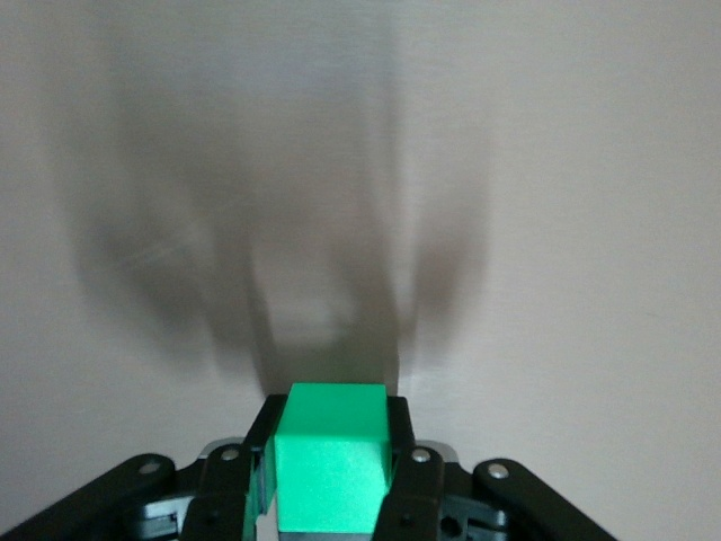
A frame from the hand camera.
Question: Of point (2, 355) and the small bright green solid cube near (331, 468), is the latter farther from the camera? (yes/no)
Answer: No

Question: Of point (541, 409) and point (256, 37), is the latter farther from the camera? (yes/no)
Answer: No

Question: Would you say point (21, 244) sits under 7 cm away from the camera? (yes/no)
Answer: No

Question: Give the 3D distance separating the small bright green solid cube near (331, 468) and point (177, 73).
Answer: Roughly 13.0 cm

